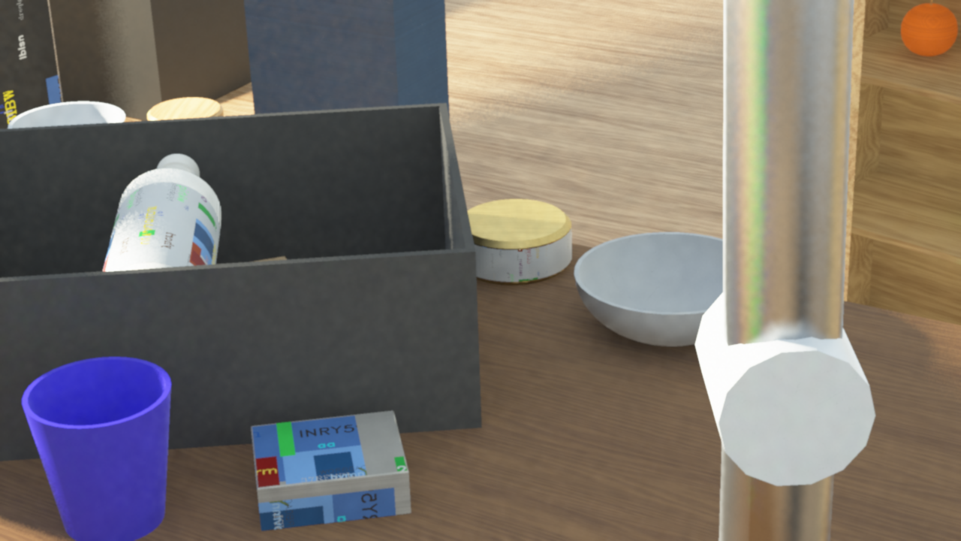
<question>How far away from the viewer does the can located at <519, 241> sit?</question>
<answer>127.1 cm</answer>
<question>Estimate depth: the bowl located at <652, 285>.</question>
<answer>125.6 cm</answer>
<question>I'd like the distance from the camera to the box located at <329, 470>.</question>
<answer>100.8 cm</answer>
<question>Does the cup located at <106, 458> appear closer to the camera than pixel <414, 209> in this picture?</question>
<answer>yep</answer>
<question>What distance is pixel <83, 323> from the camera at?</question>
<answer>105.1 cm</answer>
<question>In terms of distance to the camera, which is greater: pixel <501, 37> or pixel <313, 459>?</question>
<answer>pixel <501, 37></answer>
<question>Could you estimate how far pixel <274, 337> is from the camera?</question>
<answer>106.5 cm</answer>
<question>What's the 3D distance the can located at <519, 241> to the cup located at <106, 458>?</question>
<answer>40.2 cm</answer>
